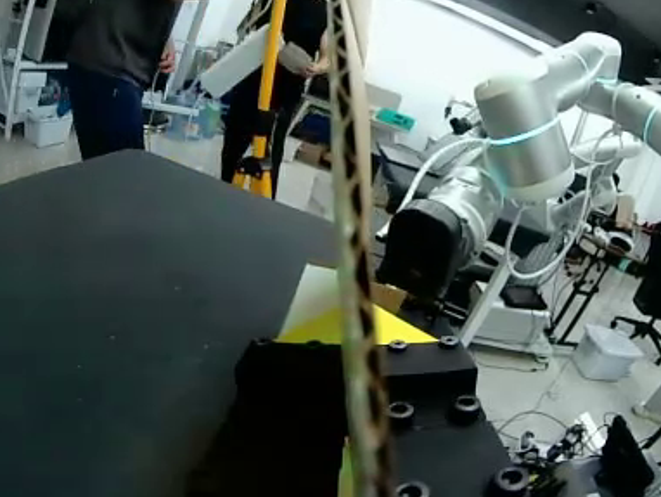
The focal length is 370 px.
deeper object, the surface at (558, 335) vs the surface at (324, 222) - The surface at (558, 335)
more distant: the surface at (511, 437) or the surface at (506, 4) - The surface at (506, 4)
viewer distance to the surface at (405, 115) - 4.39 m
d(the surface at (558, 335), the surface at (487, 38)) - 3.96 m
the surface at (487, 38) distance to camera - 3.99 m
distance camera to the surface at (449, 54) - 4.11 m
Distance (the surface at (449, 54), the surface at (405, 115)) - 1.03 m
